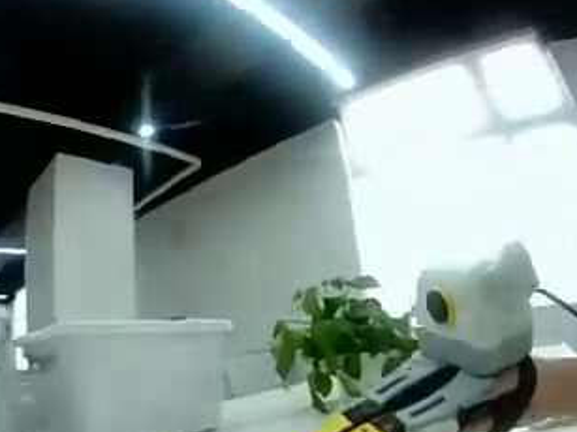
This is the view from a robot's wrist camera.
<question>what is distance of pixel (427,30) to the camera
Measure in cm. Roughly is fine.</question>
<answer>It's about 279 centimeters away.</answer>
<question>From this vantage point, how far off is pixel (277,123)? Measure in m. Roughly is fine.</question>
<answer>The depth is 3.62 meters.</answer>
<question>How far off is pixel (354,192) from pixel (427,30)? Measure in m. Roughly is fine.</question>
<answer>The distance is about 1.50 meters.</answer>
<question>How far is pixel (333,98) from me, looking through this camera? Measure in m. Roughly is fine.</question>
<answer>Estimated at 3.35 meters.</answer>
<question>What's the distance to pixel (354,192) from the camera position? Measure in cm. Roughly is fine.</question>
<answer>303 centimeters or so.</answer>
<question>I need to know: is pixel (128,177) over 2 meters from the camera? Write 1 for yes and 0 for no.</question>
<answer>1</answer>
